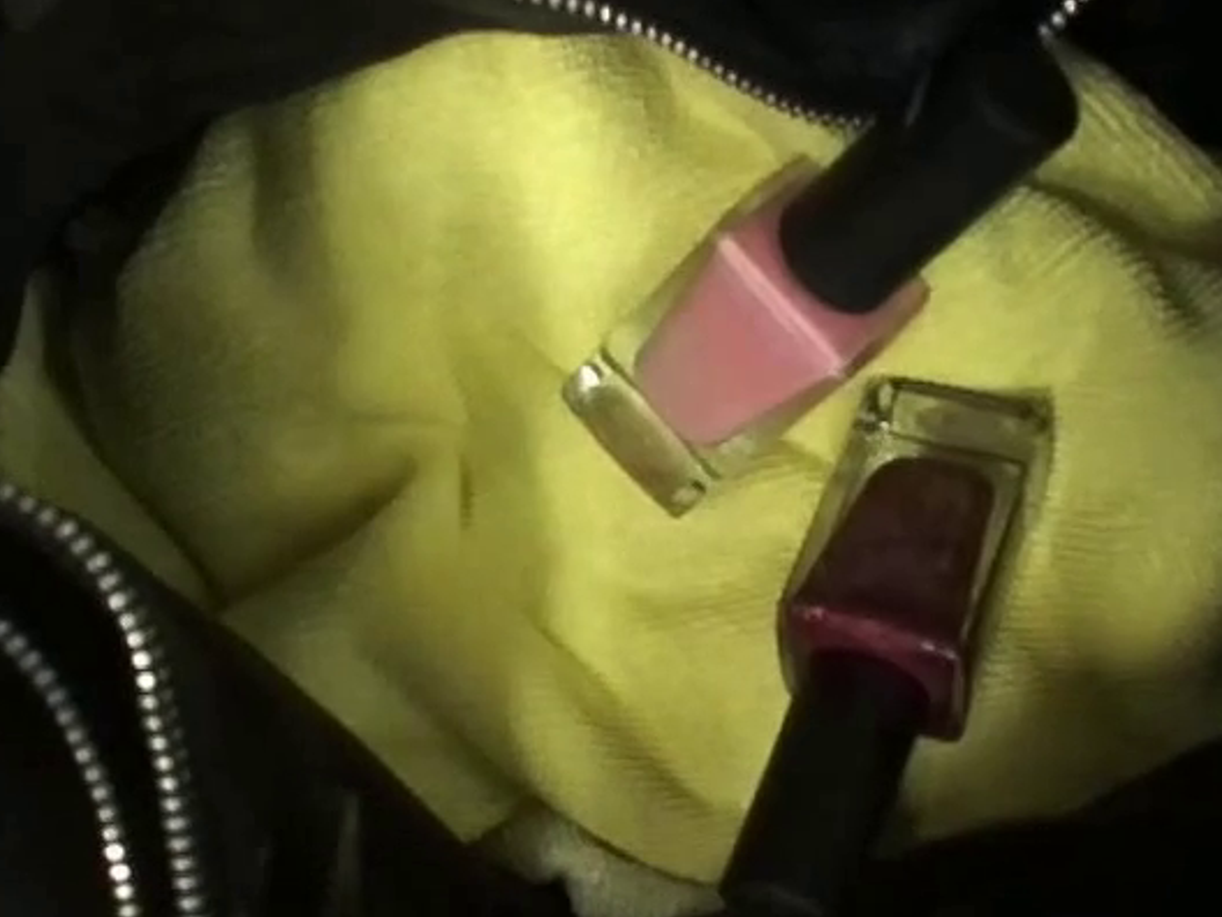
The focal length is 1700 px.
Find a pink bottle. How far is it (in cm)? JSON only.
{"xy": [764, 329], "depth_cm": 22.7}
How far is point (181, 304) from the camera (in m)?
0.268
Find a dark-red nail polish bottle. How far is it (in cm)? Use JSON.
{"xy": [903, 563], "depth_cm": 23.2}
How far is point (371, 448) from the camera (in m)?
0.272
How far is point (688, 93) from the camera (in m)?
0.243
